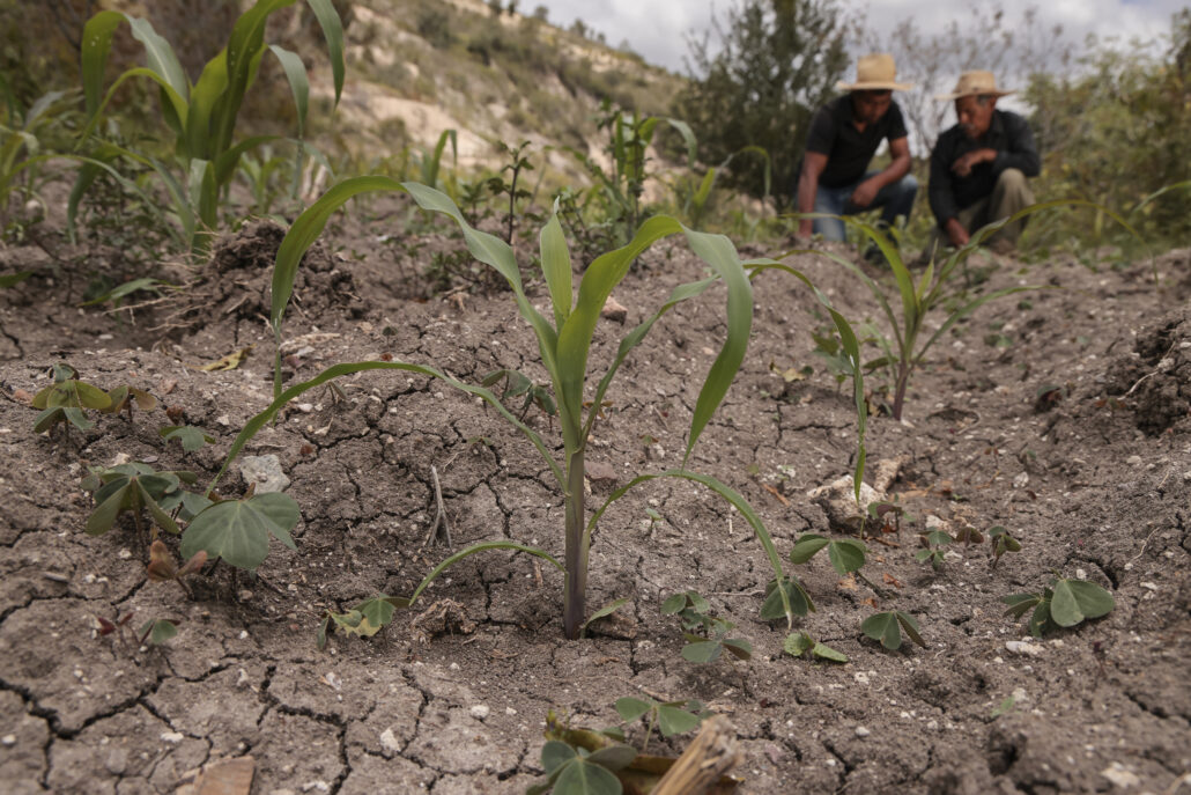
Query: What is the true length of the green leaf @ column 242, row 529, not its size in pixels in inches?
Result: ~3.2 in.
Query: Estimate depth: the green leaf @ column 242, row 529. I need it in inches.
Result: ~22.4 in.
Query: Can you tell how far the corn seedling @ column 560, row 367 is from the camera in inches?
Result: ~23.1 in.
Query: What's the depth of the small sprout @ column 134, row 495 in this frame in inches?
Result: ~22.8 in.
